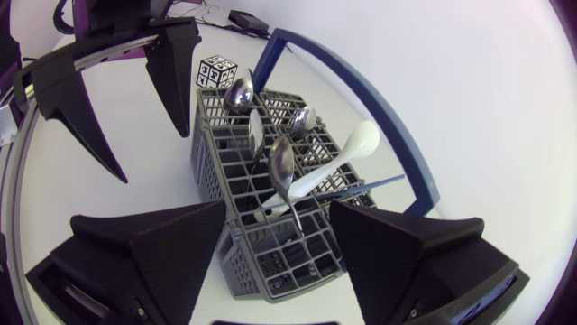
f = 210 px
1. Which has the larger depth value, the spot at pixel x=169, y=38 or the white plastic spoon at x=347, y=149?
the white plastic spoon at x=347, y=149
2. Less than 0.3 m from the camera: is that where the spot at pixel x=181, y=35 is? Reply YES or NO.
YES
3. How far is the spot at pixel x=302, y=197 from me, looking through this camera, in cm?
15.1 cm
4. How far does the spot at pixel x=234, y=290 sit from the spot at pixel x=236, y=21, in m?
1.065 m
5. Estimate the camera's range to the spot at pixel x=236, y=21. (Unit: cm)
85.9 cm
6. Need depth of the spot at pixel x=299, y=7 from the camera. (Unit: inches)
29.4 in
